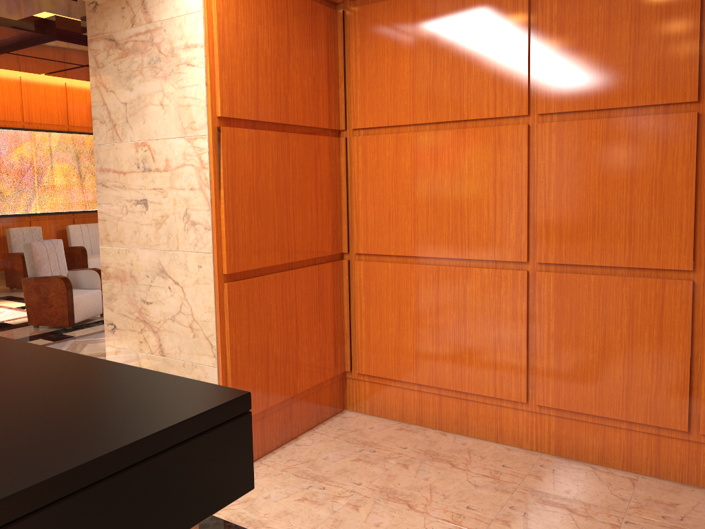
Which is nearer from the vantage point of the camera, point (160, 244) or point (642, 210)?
point (642, 210)

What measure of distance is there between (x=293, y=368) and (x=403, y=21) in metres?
2.17

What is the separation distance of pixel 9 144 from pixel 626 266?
390 inches

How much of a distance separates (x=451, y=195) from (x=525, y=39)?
0.94 m

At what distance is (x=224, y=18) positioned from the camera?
3062mm

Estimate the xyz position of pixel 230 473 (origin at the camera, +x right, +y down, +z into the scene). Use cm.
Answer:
(-22, 42, 111)

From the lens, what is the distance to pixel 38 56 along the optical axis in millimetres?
7952

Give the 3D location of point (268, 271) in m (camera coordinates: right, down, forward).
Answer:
(-0.48, 0.17, 3.44)

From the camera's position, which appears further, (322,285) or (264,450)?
(322,285)

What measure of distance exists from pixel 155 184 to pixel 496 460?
2.41 meters

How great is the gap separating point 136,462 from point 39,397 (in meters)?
0.33

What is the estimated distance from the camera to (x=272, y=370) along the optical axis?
3467 millimetres

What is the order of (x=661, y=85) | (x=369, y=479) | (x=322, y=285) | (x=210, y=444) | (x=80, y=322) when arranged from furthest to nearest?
1. (x=80, y=322)
2. (x=322, y=285)
3. (x=369, y=479)
4. (x=661, y=85)
5. (x=210, y=444)

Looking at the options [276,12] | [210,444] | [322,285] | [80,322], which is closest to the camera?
[210,444]

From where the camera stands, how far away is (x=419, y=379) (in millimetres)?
3797

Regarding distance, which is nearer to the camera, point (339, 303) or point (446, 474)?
point (446, 474)

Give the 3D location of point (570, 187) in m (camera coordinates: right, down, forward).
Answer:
(1.14, -0.28, 3.20)

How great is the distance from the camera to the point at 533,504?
9.53ft

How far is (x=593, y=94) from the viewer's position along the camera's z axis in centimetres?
310

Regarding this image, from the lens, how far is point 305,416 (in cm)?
380

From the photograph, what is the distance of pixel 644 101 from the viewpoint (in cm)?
298

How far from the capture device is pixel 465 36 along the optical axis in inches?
136

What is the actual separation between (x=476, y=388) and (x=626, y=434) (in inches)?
32.4
